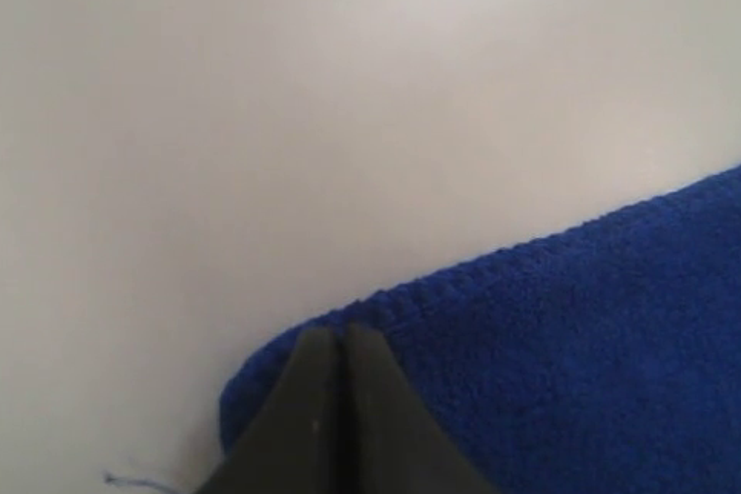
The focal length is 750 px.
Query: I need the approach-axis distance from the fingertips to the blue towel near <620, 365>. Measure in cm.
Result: 1.6 cm
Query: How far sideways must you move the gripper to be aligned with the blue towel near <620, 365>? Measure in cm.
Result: right: 5.1 cm
